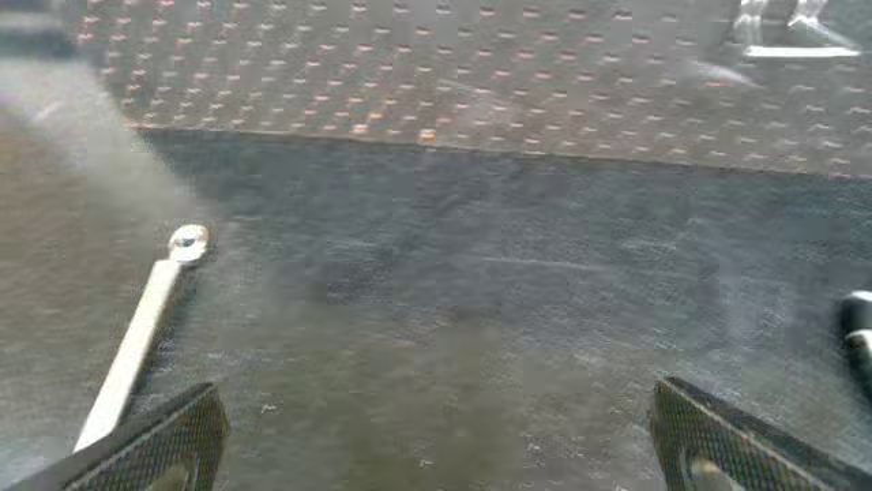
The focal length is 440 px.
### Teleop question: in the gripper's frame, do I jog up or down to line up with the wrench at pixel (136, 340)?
The gripper should go down.

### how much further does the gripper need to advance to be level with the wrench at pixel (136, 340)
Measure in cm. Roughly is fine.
About 13 centimetres.

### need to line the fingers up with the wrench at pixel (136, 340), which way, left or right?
Looks like left.

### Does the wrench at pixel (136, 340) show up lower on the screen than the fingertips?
No.

